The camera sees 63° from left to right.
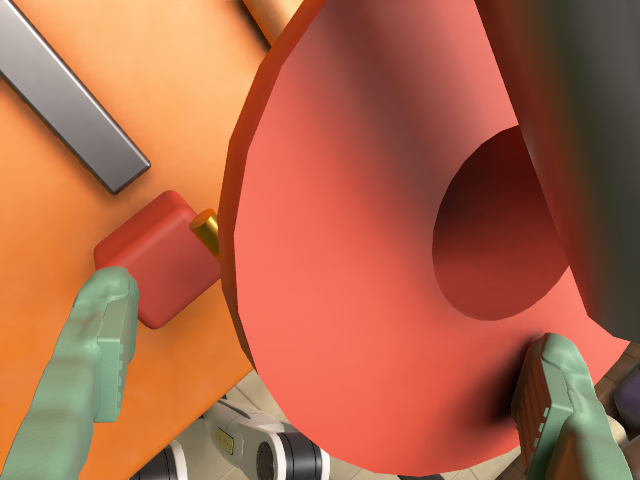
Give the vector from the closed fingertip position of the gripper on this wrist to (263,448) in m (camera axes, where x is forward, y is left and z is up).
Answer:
(0.619, 0.089, -0.282)

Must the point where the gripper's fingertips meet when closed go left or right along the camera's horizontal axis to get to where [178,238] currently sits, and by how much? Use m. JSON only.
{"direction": "left", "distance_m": 0.089}

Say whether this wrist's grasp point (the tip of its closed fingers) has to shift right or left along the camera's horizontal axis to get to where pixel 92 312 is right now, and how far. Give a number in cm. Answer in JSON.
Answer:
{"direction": "left", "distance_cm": 6.7}

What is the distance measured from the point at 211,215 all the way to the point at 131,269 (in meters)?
0.075

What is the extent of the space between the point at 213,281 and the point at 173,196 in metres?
0.061

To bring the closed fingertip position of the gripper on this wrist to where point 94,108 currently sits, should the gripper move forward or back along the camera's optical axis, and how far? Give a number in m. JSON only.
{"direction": "forward", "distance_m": 0.155}

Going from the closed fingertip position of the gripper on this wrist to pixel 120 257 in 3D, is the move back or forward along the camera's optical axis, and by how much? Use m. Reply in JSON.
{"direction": "forward", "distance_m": 0.134}

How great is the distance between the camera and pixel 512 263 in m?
0.185

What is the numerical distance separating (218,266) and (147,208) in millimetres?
64

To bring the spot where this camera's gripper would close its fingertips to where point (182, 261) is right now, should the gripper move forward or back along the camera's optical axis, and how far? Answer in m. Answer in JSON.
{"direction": "forward", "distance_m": 0.147}

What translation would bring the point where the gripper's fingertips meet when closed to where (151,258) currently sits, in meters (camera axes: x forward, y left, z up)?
(0.138, 0.104, 0.023)

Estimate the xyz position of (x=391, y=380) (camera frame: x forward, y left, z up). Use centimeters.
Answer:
(15.0, -2.1, -4.0)

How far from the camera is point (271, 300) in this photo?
125 millimetres

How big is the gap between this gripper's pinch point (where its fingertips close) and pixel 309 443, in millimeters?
675

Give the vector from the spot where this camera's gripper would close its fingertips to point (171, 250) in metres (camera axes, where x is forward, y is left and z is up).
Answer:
(0.142, 0.093, 0.028)

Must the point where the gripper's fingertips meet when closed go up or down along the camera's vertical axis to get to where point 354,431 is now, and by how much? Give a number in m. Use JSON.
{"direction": "down", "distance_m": 0.021}

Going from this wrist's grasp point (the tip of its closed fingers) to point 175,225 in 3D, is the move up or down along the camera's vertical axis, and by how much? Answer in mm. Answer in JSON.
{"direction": "up", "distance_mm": 43}

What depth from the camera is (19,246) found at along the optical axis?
0.349 meters

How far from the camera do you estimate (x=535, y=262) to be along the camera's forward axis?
178 mm

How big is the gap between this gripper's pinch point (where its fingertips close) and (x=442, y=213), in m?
0.085
